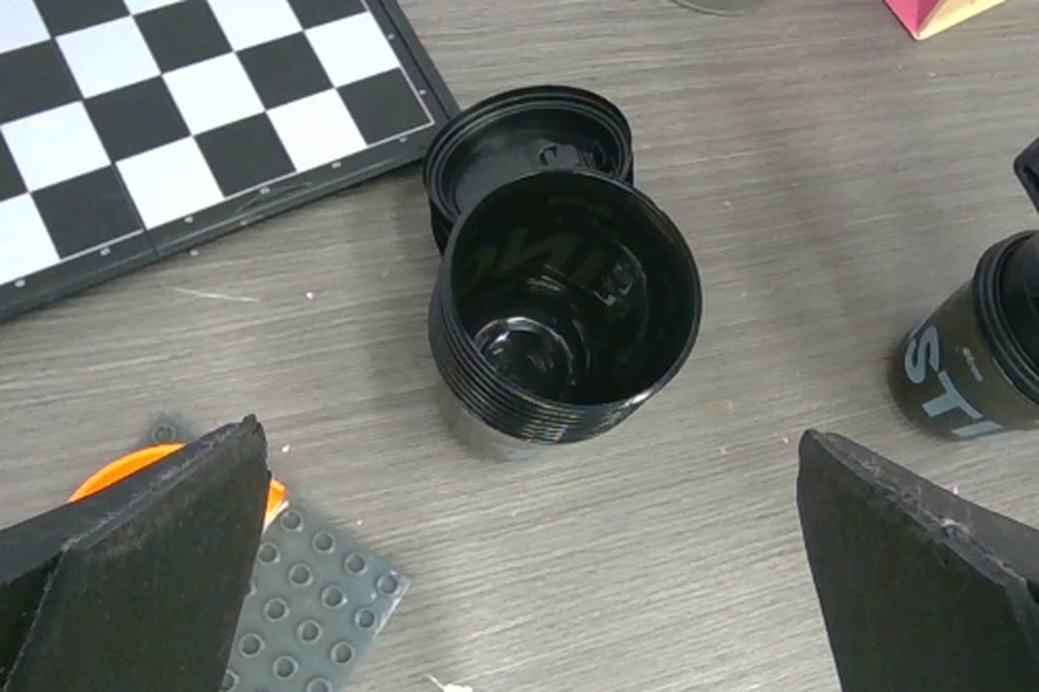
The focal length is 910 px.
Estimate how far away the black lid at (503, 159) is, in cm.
40.1
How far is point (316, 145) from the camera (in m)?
0.424
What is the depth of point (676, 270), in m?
0.322
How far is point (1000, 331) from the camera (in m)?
0.376
